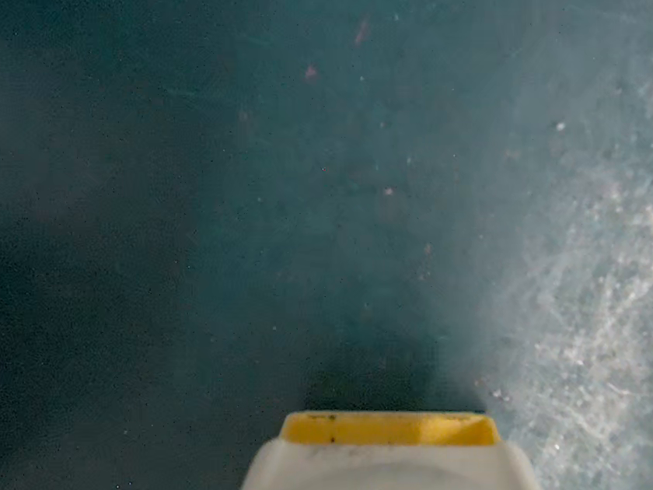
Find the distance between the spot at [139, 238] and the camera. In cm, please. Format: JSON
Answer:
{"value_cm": 13}
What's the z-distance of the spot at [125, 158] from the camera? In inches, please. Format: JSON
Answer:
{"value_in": 5}
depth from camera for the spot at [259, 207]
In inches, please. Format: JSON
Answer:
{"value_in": 5}
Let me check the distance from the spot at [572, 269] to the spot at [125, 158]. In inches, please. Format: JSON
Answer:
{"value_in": 4}
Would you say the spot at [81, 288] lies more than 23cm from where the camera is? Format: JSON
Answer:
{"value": false}
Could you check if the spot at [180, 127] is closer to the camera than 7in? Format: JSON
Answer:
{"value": true}
